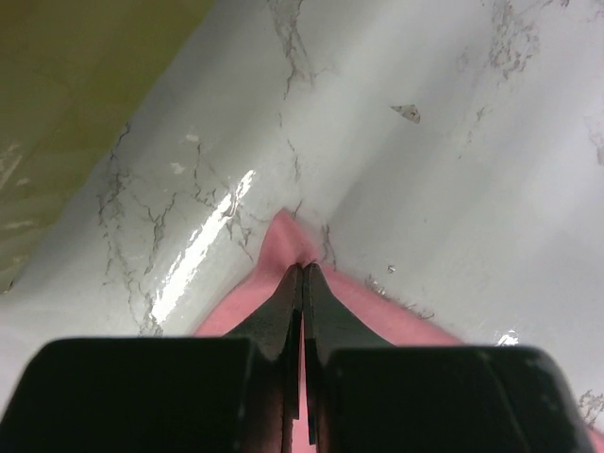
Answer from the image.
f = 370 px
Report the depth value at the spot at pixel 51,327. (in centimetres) 16.5 cm
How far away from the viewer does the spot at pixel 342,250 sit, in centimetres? 15.2 cm
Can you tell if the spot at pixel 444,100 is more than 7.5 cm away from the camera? yes
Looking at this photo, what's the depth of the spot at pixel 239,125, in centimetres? 14.3 cm
